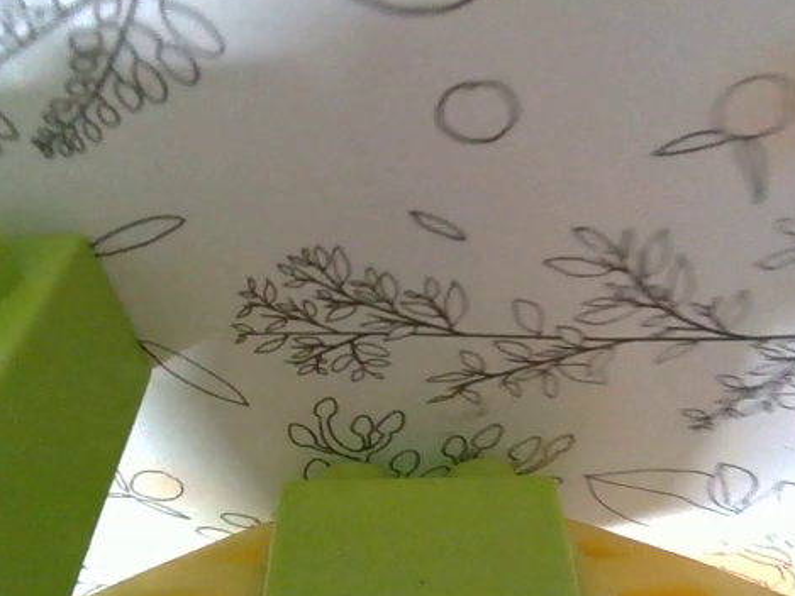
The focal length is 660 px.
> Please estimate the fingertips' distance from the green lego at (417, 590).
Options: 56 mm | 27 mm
27 mm
